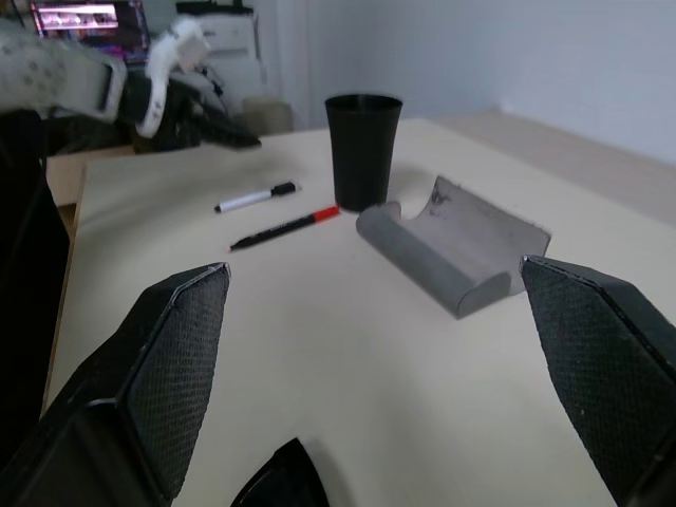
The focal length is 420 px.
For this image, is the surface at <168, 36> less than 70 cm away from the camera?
yes
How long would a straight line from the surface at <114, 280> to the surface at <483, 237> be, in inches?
13.4 in
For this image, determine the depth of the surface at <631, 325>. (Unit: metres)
0.066 m
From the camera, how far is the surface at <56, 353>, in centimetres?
29.3 cm
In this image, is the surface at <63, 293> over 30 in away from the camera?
no
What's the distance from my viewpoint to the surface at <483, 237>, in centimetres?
40.3 cm
